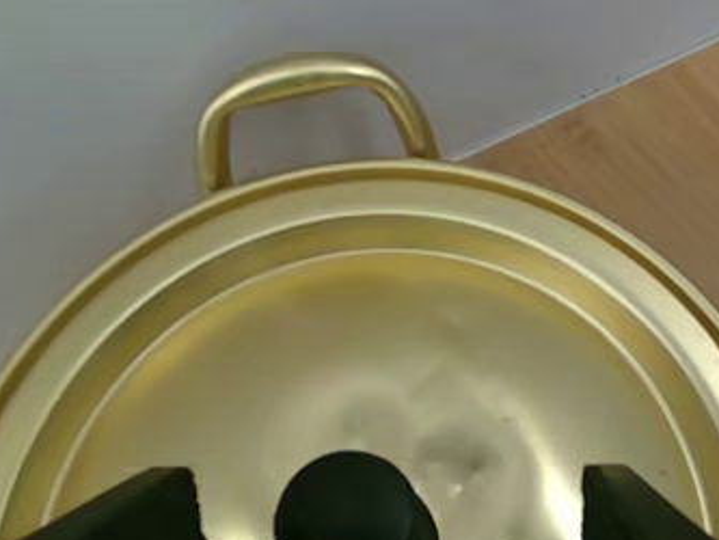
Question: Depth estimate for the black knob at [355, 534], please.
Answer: Around 0.138 m.

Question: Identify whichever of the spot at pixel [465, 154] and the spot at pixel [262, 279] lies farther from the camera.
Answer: The spot at pixel [465, 154].

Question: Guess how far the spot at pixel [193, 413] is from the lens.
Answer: Around 0.182 m.

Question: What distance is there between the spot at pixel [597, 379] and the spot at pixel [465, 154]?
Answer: Around 0.129 m.

